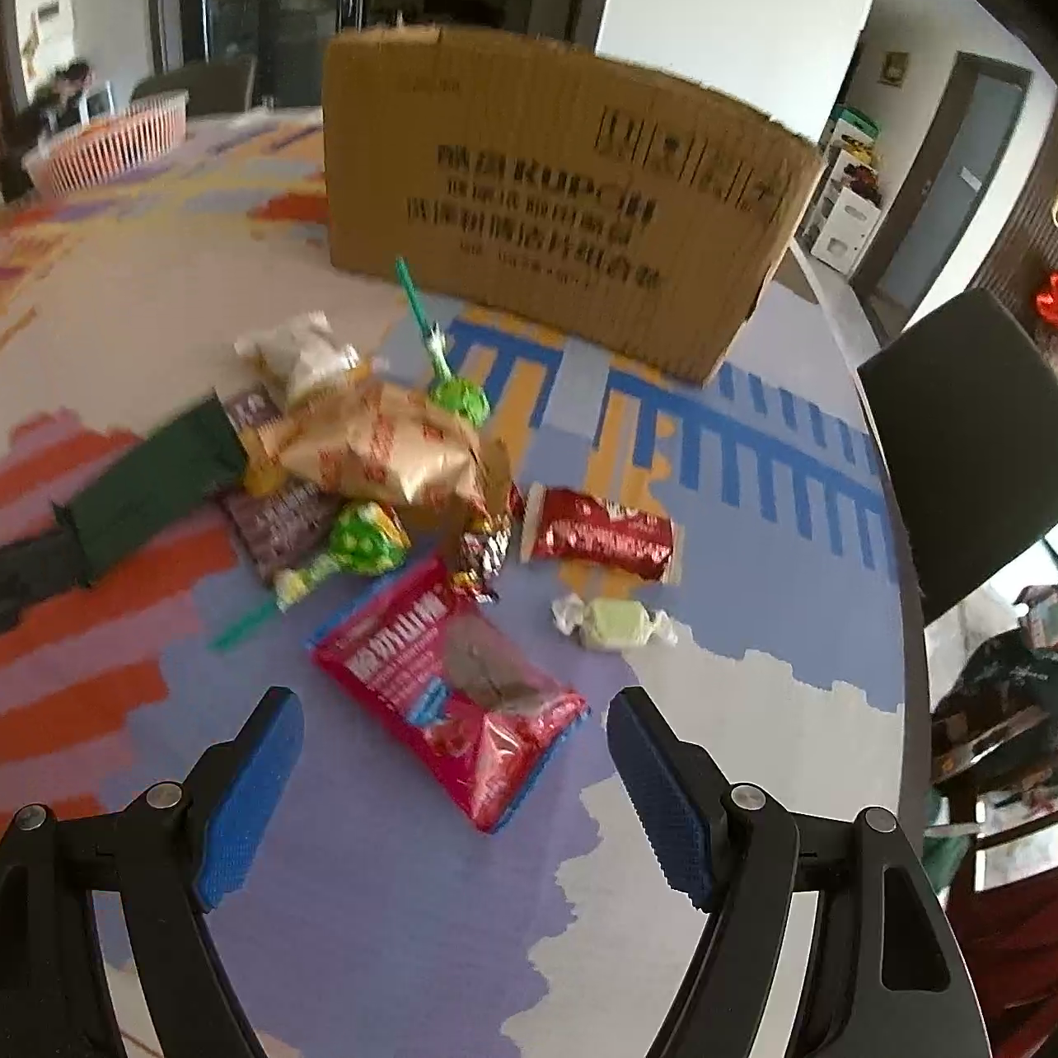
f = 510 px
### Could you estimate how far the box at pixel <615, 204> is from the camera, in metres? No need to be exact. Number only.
0.18

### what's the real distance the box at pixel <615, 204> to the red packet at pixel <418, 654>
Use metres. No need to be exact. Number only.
0.20

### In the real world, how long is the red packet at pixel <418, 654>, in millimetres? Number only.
77

